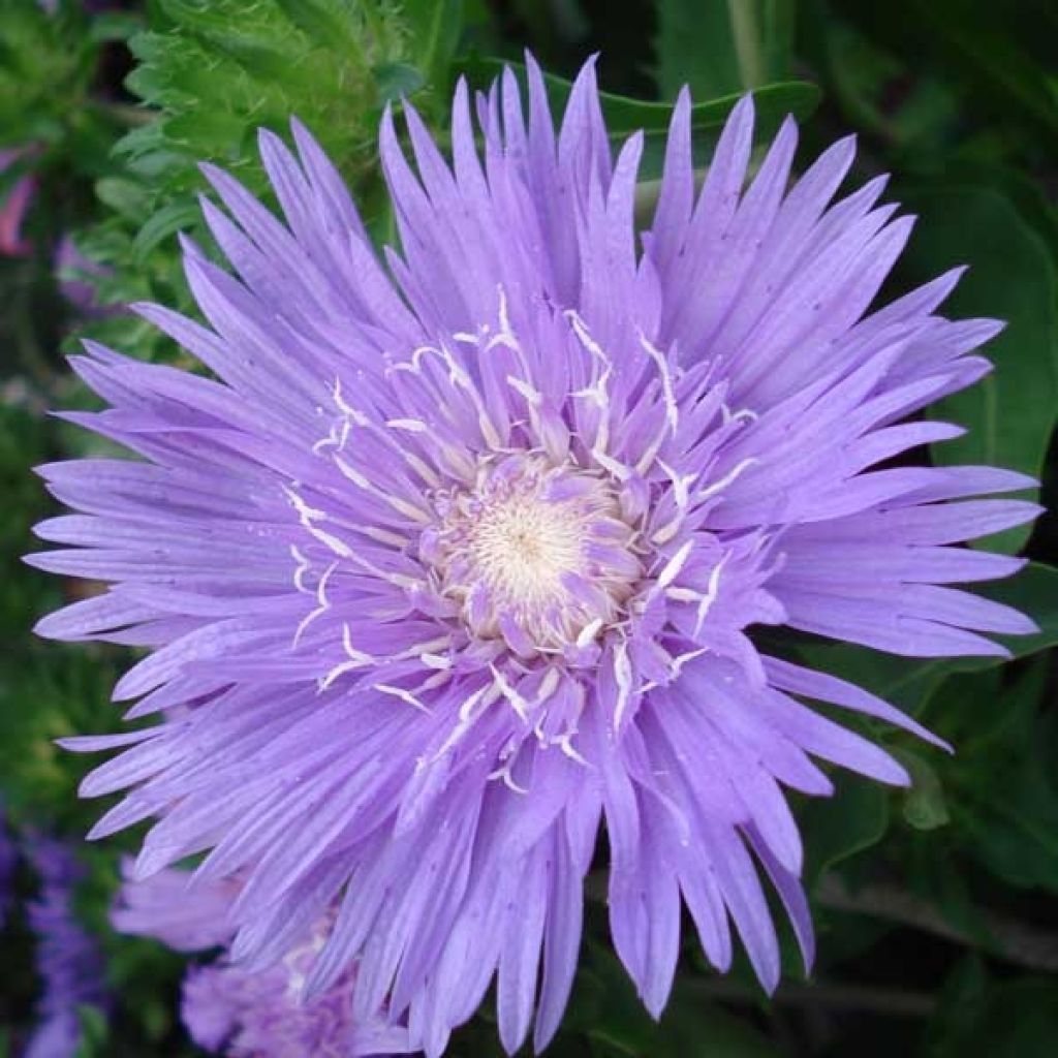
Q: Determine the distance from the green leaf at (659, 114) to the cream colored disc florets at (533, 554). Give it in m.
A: about 0.038 m
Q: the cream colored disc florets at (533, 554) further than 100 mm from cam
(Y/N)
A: Y
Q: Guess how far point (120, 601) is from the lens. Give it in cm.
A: about 19.7 cm
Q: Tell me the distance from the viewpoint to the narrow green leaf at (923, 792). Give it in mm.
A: about 197 mm
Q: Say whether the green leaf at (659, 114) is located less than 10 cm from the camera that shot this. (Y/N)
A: N
